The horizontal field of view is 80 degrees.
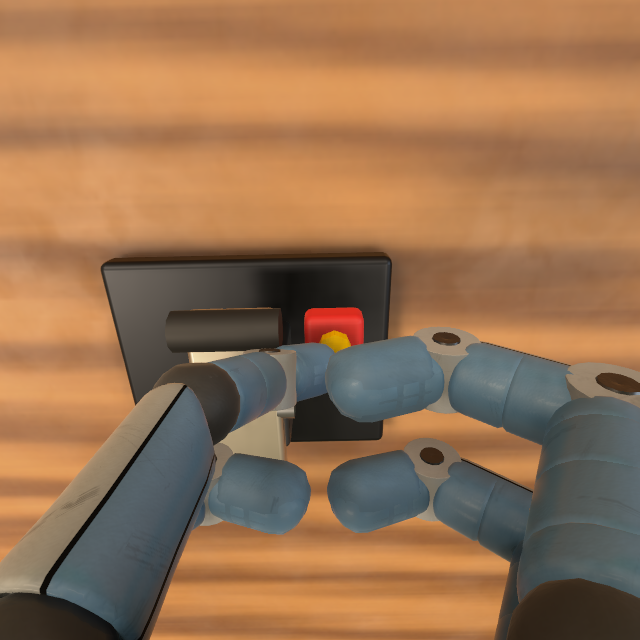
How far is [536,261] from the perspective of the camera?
0.637 ft

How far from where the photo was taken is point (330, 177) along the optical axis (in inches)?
7.00

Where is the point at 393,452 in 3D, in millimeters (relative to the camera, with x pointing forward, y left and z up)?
(110, -21, -38)

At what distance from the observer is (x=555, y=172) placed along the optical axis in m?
0.177

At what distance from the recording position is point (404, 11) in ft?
0.503

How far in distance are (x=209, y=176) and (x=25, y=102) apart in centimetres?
8.2

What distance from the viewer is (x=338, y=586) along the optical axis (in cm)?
29.6

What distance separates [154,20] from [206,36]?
0.021 meters

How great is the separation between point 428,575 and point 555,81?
324 mm

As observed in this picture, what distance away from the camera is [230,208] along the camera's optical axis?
0.183 m

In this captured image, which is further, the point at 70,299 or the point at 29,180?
the point at 70,299

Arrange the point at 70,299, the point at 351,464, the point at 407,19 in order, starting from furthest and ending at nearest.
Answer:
the point at 70,299, the point at 407,19, the point at 351,464

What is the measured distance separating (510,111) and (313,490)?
0.241 m

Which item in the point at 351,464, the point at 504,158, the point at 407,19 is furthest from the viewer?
the point at 504,158

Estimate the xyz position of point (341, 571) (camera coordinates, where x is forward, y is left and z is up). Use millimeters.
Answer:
(289, -16, -191)

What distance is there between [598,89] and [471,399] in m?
0.166

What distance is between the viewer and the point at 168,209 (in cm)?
18.3

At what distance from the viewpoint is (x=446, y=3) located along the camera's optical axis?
15.2 cm

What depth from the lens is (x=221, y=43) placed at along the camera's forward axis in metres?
0.157

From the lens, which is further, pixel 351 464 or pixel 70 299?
pixel 70 299

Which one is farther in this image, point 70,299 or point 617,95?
point 70,299

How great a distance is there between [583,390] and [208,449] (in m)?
0.069

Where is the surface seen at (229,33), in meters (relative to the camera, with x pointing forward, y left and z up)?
(0.156, 0.037, 0.117)
